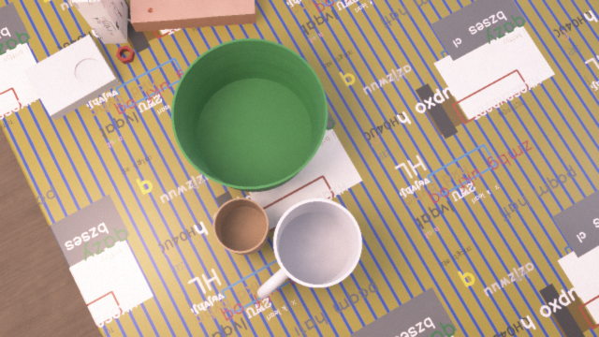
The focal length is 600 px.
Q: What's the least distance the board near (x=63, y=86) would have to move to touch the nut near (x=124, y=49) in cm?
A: 1.2
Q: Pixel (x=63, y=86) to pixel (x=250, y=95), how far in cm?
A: 18.9
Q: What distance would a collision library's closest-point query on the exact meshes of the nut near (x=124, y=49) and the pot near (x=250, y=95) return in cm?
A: 8.7
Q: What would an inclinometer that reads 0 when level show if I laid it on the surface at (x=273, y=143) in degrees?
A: 0
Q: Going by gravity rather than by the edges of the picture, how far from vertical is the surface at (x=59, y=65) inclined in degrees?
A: 90
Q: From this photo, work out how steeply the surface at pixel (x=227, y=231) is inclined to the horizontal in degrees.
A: 0
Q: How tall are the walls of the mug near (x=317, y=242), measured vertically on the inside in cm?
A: 7.5
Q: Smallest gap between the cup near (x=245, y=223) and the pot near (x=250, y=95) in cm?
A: 0.7
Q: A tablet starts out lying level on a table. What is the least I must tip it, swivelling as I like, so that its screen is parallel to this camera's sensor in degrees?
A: 11
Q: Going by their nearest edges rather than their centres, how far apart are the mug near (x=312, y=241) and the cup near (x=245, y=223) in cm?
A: 0.7
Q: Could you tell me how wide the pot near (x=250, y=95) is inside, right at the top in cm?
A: 13.7
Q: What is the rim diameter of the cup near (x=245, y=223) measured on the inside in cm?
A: 4.7
